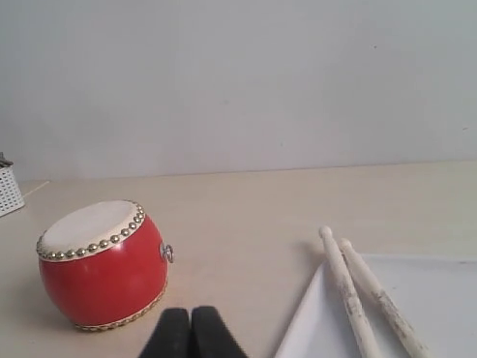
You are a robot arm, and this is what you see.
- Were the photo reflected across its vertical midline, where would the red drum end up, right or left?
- right
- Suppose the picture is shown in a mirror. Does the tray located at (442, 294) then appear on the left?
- yes
